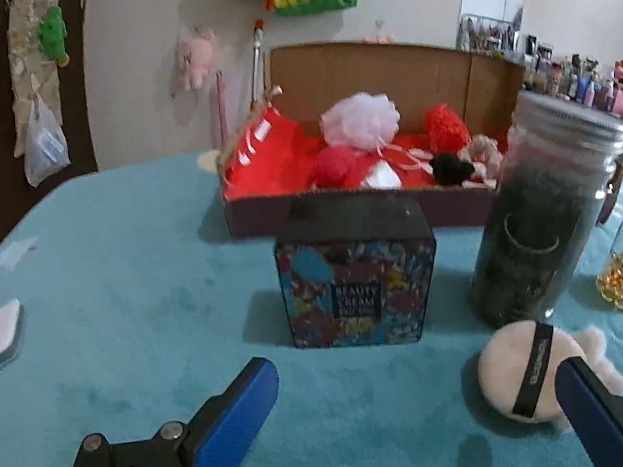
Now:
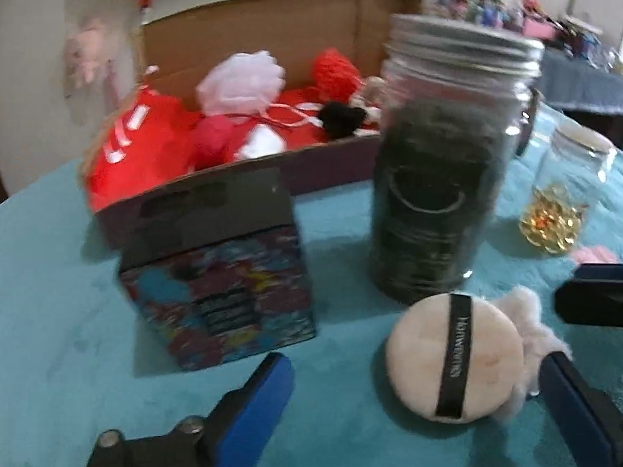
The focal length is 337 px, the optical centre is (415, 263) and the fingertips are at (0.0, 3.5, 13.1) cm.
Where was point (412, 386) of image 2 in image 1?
[496, 387]
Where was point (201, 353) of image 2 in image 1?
[320, 332]
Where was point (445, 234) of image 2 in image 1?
[540, 271]
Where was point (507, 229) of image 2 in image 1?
[585, 284]
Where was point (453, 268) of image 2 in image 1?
[540, 303]
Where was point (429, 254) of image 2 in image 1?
[525, 287]
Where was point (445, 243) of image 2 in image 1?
[538, 279]
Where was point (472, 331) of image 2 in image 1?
[550, 351]
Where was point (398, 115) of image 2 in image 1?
[513, 172]
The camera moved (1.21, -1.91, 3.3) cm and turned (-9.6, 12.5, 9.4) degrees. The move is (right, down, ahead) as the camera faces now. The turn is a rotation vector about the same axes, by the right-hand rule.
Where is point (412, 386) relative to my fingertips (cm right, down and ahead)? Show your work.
In image 1: (496, 387)
Lens distortion: small
Without the rotation = (496, 387) rotated by (9.6, -12.5, -9.4) degrees = (433, 315)
Disparity in y = 315 − 386 = -71 px
Pixels from centre = 315 − 263 = 52 px
Depth = (focal length × move down − pixels from centre × move ahead) / disparity = (337 × (-1.91) − 52 × 3.3) / (-71) = (-643.67 − 171.6) / (-71) = -815.27 / (-71) = 11.5 cm
Right of the camera ≈ -0.1 cm
Down from the camera ≈ 4.4 cm
From the fingertips = (right, down, depth) − fingertips = (-0.1, 4.4, 11.5) − (0.0, 3.5, 13.1) = (-0.1, 0.9, -1.6) cm
Is that point where the fingertips would close? yes
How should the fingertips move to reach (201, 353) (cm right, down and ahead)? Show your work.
In image 1: (320, 332)
Lens distortion: too large to triangulate
Depth by eye ≈ 11.7 cm
Right of the camera ≈ -9.0 cm
Down from the camera ≈ 3.8 cm
From the fingertips = (right, down, depth) − fingertips = (-9.0, 3.8, 11.7) − (0.0, 3.5, 13.1) = (-9.0, 0.3, -1.4) cm
Is that point where the fingertips would close? no
